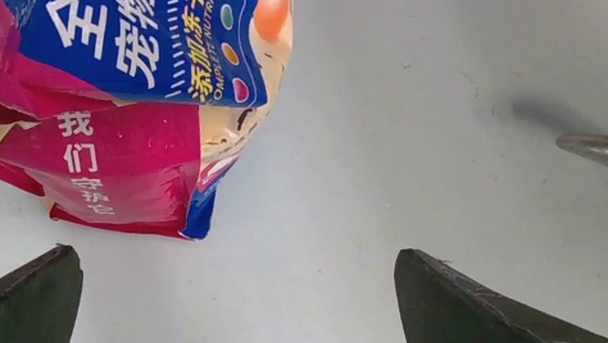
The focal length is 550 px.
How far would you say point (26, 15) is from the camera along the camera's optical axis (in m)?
0.140

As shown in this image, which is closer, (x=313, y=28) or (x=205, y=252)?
(x=205, y=252)

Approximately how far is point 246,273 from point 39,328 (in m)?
0.260

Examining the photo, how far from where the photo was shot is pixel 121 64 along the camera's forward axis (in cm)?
16.9

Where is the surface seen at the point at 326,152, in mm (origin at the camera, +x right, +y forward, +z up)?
(15, 400, 13)

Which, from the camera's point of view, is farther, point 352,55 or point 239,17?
point 352,55

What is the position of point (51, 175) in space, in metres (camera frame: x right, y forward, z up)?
(-0.120, 0.251, -0.002)

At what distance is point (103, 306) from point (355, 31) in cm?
27.1

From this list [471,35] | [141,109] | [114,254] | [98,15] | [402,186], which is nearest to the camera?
[98,15]

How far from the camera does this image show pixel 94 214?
316mm

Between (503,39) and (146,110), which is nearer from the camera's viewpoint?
(146,110)

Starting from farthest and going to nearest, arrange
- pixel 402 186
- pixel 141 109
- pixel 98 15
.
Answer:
pixel 402 186, pixel 141 109, pixel 98 15

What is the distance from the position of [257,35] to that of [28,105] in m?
0.145

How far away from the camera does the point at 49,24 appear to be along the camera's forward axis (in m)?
0.148

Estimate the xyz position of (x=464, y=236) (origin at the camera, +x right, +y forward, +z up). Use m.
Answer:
(0.112, 0.401, -0.046)

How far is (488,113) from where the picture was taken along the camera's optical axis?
42.8 cm

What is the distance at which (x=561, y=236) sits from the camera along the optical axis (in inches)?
16.26

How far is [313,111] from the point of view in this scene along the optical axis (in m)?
0.406

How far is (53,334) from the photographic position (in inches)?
4.80

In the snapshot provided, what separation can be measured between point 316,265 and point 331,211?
0.129ft

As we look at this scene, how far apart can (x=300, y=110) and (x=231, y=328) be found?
0.161 metres

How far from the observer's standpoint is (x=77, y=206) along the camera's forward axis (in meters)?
0.302

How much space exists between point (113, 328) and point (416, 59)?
292mm
